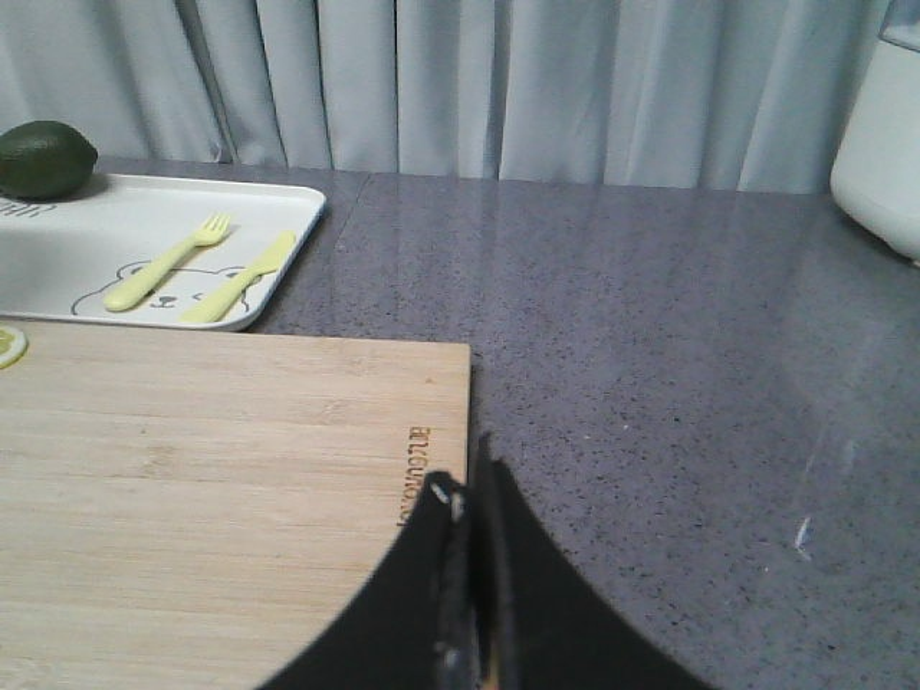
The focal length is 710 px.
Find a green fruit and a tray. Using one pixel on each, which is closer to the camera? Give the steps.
Green fruit: at (46, 157), depth ≈ 60.7 cm
Tray: at (68, 250), depth ≈ 55.2 cm
Compare the depths: 55.2 < 60.7
Closer to the camera: tray
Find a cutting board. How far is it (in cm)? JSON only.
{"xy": [209, 488], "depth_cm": 31.7}
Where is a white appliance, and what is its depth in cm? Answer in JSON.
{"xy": [877, 166], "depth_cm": 58.5}
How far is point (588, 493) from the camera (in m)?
0.35
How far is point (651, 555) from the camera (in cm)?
31.5
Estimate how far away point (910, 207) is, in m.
0.56
